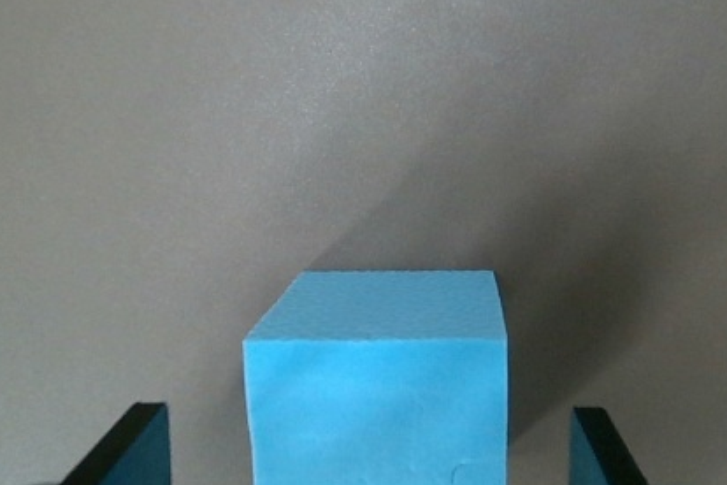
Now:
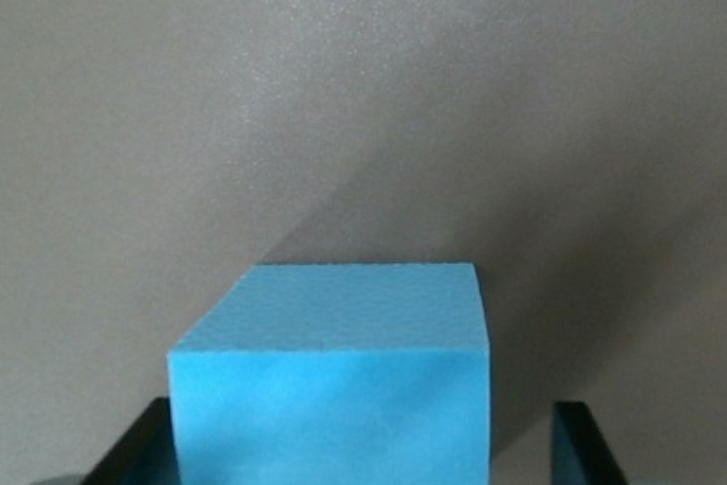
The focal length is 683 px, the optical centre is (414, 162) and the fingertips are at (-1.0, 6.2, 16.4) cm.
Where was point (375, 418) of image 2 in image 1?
[413, 396]
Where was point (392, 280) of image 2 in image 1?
[423, 284]
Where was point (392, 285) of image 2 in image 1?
[423, 288]
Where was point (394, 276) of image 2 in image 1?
[424, 281]
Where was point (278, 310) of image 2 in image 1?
[328, 308]
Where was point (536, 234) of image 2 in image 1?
[549, 245]
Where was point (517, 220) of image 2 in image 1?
[531, 233]
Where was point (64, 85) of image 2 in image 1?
[140, 115]
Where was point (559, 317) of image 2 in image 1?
[572, 316]
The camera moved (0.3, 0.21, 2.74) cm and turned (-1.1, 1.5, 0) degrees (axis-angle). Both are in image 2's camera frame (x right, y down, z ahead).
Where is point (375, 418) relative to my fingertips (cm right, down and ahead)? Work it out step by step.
Same point in image 1: (413, 396)
Lens distortion: small
With the camera's turn undone = (413, 396) rotated by (1.1, -1.5, 0) degrees = (395, 382)
Shift in y = 382 - 418 = -36 px
Pixels from centre = 382 - 162 = 220 px
Depth = (focal length * move down - pixels from centre * move ahead) / shift = (683 * 0.21 - 220 * 2.74) / (-36) = (143.43 - 602.8) / (-36) = -459.37 / (-36) = 12.8 cm
Right of the camera = (x - centre x) * depth / focal length = (375 - 414) * 12.8 / 683 = -0.7 cm
Down from the camera = (y - centre y) * depth / focal length = (418 - 162) * 12.8 / 683 = 4.8 cm
From the fingertips = (right, down, depth) - fingertips = (-0.7, 4.8, 12.8) - (-1.0, 6.2, 16.4) = (0.3, -1.4, -3.6) cm
Between the fingers? maybe
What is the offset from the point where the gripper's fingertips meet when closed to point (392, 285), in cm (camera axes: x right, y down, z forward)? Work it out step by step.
Same point in image 1: (423, 288)
Lens distortion: small, but the shift is too small to rely on once the turn is undone
Depth: about 16.2 cm
Right of the camera = (x - centre x) * depth / focal length = (392 - 414) * 16.2 / 683 = -0.5 cm
Down from the camera = (y - centre y) * depth / focal length = (285 - 162) * 16.2 / 683 = 2.9 cm
From the fingertips = (right, down, depth) - fingertips = (-0.5, 2.9, 16.2) - (-1.0, 6.2, 16.4) = (0.5, -3.3, -0.2) cm
Between the fingers? no
